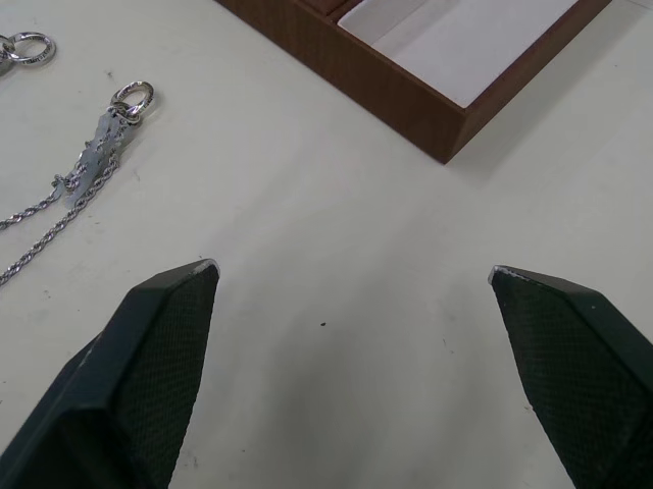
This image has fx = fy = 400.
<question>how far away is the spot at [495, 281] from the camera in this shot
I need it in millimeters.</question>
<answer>Roughly 100 millimeters.</answer>
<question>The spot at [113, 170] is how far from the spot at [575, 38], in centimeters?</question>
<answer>Roughly 21.3 centimeters.</answer>
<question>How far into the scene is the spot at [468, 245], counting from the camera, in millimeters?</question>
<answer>Approximately 142 millimeters.</answer>
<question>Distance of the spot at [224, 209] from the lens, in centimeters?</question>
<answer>Estimated at 15.0 centimeters.</answer>
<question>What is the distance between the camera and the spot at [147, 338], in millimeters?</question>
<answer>Estimated at 63 millimeters.</answer>
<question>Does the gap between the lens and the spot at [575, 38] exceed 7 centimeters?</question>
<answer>yes</answer>
